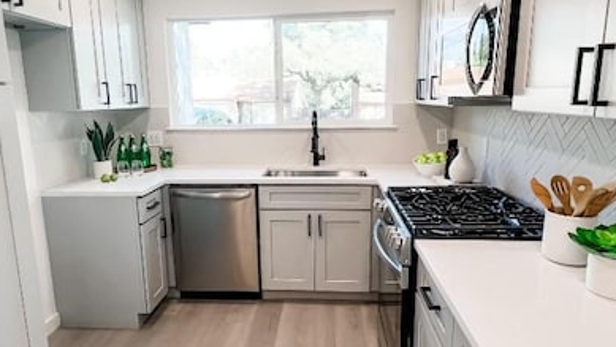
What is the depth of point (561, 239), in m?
1.341
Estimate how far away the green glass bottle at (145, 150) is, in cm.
338.7
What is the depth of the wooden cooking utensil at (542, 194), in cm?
140.2
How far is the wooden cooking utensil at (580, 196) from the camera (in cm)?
131.3
